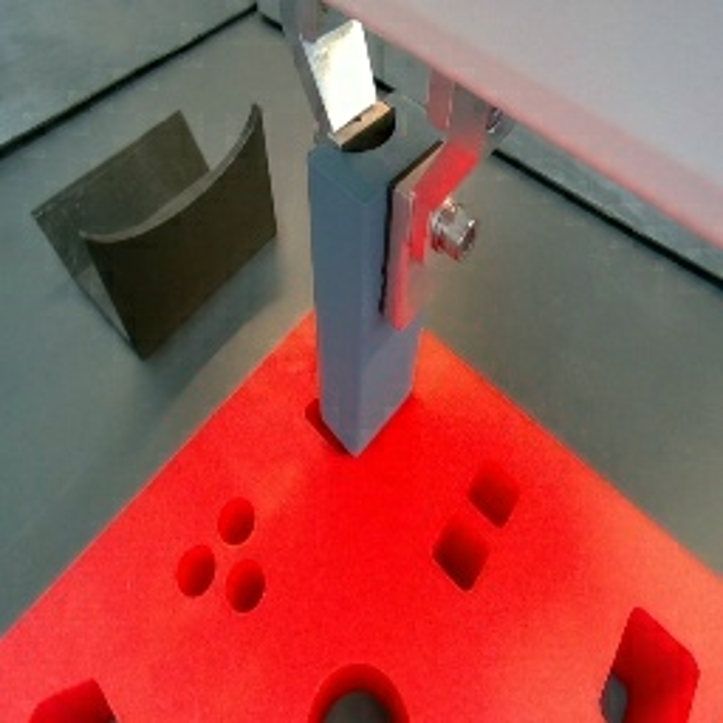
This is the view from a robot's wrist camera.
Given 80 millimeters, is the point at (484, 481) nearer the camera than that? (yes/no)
no
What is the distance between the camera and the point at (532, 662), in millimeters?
154 millimeters
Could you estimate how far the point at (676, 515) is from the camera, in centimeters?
22.9 centimeters
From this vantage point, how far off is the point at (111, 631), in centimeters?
15.8 centimeters
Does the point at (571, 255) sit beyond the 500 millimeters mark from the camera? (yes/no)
no
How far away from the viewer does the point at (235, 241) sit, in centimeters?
29.8 centimeters
